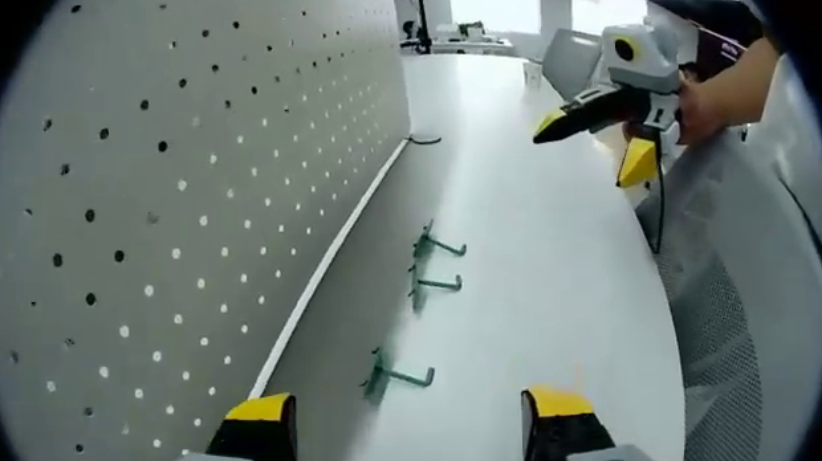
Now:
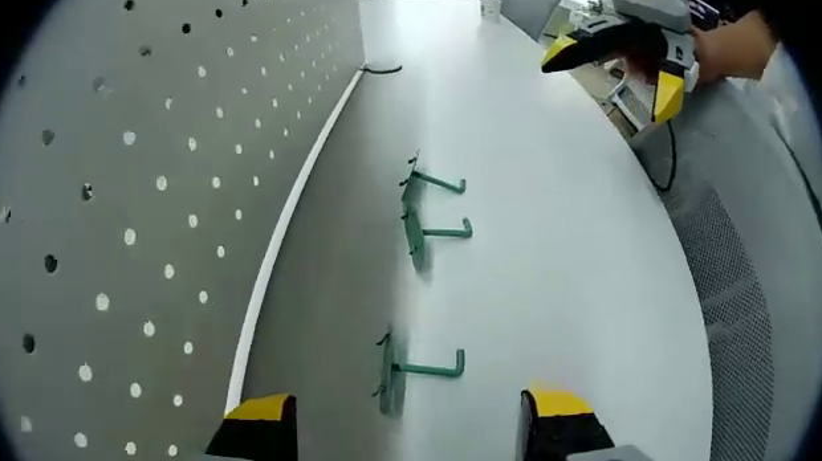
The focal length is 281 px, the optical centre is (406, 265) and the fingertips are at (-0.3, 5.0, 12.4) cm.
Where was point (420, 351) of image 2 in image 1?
[402, 363]
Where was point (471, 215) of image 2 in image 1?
[464, 273]
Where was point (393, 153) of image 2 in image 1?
[414, 221]
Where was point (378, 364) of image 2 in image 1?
[370, 366]
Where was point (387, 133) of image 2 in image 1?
[413, 204]
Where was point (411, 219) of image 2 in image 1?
[414, 272]
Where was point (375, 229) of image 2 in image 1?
[389, 275]
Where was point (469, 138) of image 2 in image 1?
[481, 210]
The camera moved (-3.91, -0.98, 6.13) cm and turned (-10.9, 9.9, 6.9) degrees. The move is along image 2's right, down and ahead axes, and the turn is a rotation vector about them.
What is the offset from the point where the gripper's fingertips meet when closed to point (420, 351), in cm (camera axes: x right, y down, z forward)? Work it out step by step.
Same point in image 1: (402, 363)
Lens distortion: small
Without the rotation = (402, 363) rotated by (10.9, -9.9, -6.9) degrees = (363, 310)
Parallax in x = 363 - 420 = -57 px
Pixels from centre = 363 - 406 = -43 px
Depth = (focal length * move right - pixels from centre * move ahead) / parallax = (281 * (-3.91) - (-43) * 6.13) / (-57) = (-1098.71 - (-263.59)) / (-57) = -835.12 / (-57) = 14.7 cm
Right of the camera ≈ 0.8 cm
Down from the camera ≈ 4.7 cm
From the fingertips = (right, down, depth) - fingertips = (0.8, 4.7, 14.7) - (-0.3, 5.0, 12.4) = (1.1, -0.3, 2.3) cm
Between the fingers? no
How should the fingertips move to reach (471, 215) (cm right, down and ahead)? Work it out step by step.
Same point in image 1: (464, 273)
Lens distortion: small
Without the rotation = (464, 273) rotated by (10.9, -9.9, -6.9) degrees = (412, 215)
Parallax in x = 412 - 471 = -59 px
Pixels from centre = 412 - 406 = 6 px
Depth = (focal length * move right - pixels from centre * move ahead) / parallax = (281 * (-3.91) - 6 * 6.13) / (-59) = (-1098.71 - 36.78) / (-59) = -1135.49 / (-59) = 19.2 cm
Right of the camera = (x - centre x) * depth / focal length = (471 - 406) * 19.2 / 281 = 4.4 cm
Down from the camera = (y - centre y) * depth / focal length = (215 - 265) * 19.2 / 281 = -3.4 cm
From the fingertips = (right, down, depth) - fingertips = (4.4, -3.4, 19.2) - (-0.3, 5.0, 12.4) = (4.7, -8.4, 6.8) cm
Between the fingers? no
